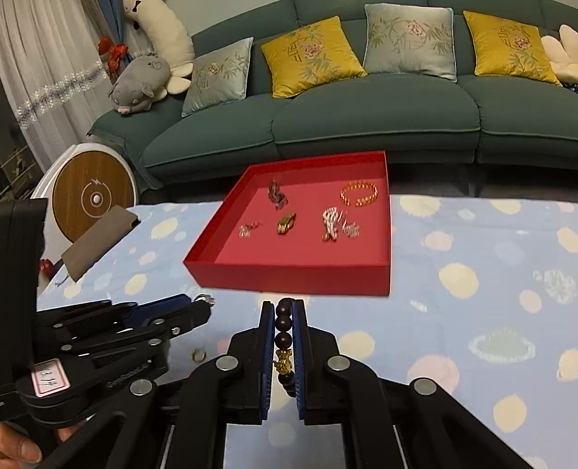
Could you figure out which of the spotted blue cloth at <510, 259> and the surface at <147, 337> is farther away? spotted blue cloth at <510, 259>
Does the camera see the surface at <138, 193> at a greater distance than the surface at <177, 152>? yes
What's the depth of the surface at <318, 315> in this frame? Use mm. 278
